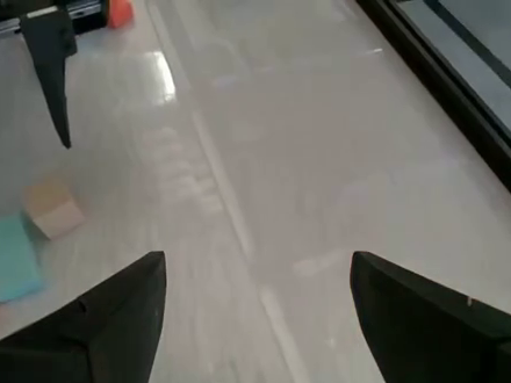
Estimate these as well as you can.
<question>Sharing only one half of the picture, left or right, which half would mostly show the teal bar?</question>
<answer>left</answer>
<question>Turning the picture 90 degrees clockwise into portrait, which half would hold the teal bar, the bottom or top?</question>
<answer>top</answer>
